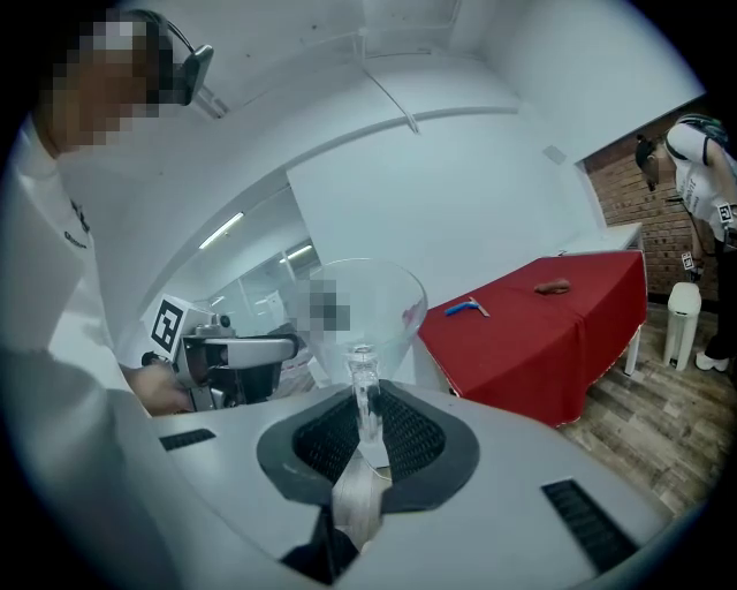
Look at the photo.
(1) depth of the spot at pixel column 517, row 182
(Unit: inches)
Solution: I'd estimate 40.0 inches.
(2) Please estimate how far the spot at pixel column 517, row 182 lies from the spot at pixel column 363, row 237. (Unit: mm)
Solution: 1341 millimetres or so.
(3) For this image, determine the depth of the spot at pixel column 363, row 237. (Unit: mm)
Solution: Estimated at 1120 millimetres.
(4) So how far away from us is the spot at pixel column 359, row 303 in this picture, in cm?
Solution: I'd estimate 13.8 centimetres.
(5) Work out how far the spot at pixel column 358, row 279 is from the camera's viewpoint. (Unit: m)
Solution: Maybe 0.136 metres.
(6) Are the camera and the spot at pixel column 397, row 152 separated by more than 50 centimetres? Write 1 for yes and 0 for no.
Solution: 1
